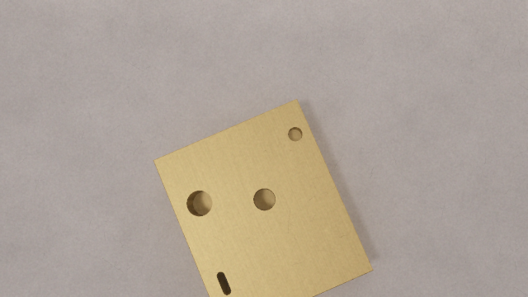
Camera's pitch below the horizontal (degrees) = 84
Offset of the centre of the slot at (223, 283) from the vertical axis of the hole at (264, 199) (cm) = 6
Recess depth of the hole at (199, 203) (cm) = 3
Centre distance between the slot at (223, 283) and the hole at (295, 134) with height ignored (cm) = 11
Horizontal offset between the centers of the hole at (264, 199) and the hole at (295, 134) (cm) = 5
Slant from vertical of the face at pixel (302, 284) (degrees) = 90
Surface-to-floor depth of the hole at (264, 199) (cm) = 3
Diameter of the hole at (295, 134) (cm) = 1
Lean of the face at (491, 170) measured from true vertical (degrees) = 90
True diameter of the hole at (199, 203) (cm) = 2
